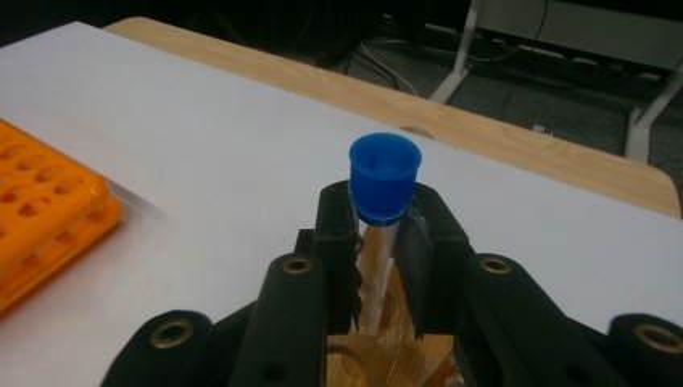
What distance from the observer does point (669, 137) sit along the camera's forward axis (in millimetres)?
1353

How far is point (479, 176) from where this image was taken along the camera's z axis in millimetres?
314

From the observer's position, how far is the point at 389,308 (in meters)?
0.101

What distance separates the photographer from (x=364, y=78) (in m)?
1.662

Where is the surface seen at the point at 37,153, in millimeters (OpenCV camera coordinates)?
(-225, -29, 258)

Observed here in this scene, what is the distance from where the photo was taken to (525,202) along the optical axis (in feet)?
0.961

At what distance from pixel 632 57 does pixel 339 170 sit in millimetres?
1546

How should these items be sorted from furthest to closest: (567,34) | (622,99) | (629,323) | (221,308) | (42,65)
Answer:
1. (622,99)
2. (567,34)
3. (42,65)
4. (221,308)
5. (629,323)

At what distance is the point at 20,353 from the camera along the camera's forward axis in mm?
207

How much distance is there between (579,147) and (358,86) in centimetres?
26.4

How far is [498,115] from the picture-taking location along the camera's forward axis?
146.0 centimetres

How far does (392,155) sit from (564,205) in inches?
11.04

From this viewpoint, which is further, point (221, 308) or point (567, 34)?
point (567, 34)

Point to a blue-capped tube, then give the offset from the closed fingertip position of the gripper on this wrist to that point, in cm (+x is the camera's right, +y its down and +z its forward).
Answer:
(384, 178), offset (0.0, -0.9, -4.3)

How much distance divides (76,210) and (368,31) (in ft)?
6.368

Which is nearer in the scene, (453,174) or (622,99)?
(453,174)

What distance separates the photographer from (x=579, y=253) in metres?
0.258

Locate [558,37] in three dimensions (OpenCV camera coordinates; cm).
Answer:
(86.4, -61.6, 138.1)
